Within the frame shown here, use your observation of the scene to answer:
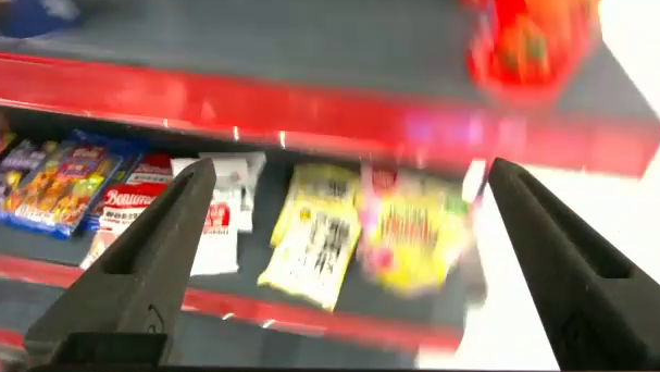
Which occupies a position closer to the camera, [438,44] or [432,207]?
[438,44]

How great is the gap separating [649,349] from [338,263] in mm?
550

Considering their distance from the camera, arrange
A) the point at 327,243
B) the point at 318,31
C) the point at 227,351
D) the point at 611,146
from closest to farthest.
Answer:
1. the point at 611,146
2. the point at 318,31
3. the point at 327,243
4. the point at 227,351

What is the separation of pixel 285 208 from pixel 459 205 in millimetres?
321

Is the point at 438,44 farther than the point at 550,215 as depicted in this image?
Yes

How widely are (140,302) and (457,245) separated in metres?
0.490

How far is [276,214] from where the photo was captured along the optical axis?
68.0 centimetres

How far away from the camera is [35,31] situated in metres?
0.259

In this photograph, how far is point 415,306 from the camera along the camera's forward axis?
1.913ft

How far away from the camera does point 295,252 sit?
0.607 m

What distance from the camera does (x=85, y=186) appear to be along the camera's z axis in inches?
26.61

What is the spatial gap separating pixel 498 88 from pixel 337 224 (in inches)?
17.21

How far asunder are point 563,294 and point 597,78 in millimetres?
235

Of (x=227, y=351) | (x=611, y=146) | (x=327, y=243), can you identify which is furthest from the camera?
(x=227, y=351)

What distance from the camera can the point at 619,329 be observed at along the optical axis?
66 millimetres

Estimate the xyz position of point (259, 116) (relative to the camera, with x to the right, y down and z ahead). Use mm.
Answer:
(-49, -47, 244)

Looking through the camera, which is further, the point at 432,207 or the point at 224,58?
the point at 432,207

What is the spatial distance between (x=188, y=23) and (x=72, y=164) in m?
0.578

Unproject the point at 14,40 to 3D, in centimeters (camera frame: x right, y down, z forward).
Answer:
(-23.8, -11.0, 26.3)

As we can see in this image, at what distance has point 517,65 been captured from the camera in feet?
0.731

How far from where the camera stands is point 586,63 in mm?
261

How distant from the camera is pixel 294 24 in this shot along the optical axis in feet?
0.977

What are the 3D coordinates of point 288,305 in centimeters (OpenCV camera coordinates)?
(-6.7, 19.3, 57.7)
